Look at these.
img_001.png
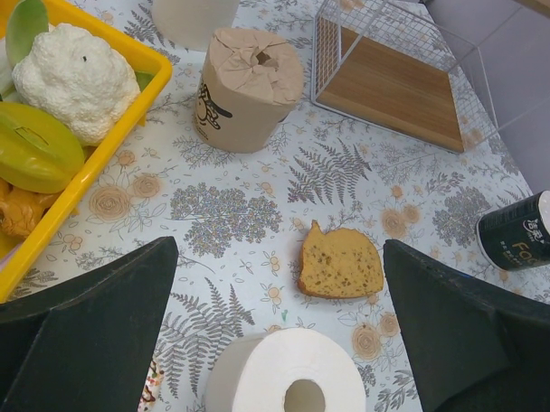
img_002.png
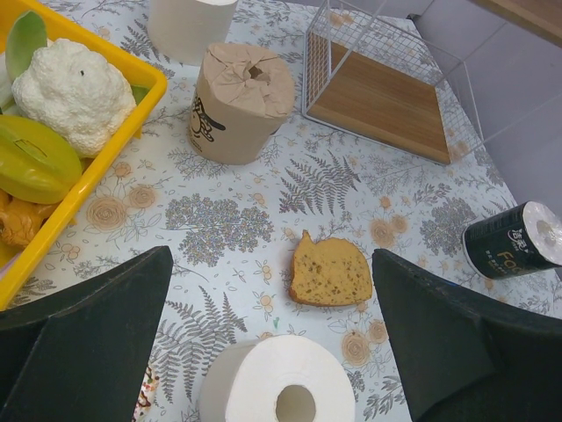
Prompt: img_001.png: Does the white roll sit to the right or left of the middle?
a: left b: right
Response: a

